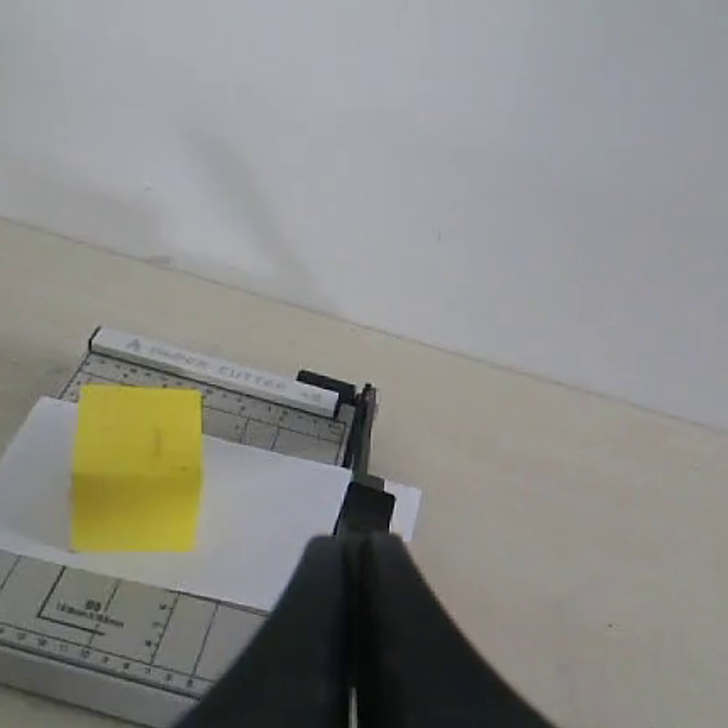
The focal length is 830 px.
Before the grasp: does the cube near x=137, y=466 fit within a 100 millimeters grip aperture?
yes
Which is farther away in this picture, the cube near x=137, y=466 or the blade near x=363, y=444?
the blade
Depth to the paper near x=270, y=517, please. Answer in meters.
0.466 meters
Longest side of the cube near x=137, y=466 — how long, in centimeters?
8.4 centimeters
